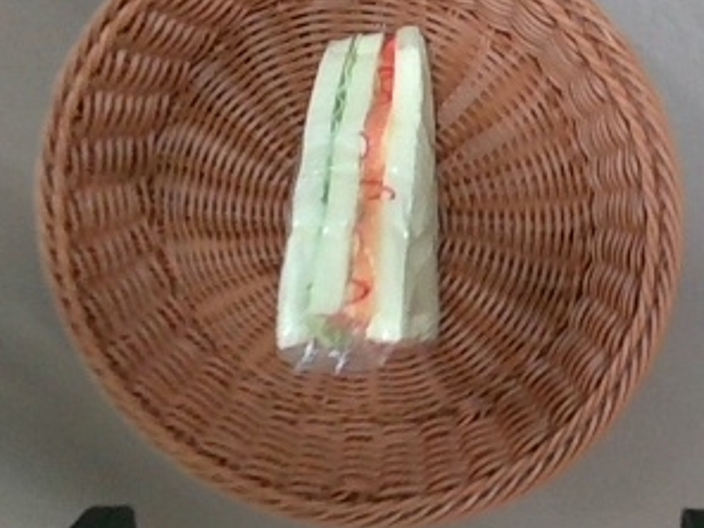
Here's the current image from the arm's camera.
Prompt: Distance of the point at (424,288) from the lens? Reply in plain English.
Response: Depth: 38 cm.

Prompt: Please report the distance between the lens and the point at (662,300). Reply in plain English.
Response: 39 cm from the camera.

Prompt: Roughly how far is the point at (312,391) from the point at (403,308) in the actual scene? Reply in plain English.
Response: Roughly 15 cm.

Prompt: The point at (662,300) from the point at (148,462), distance? Reply in plain English.
Response: approx 30 cm

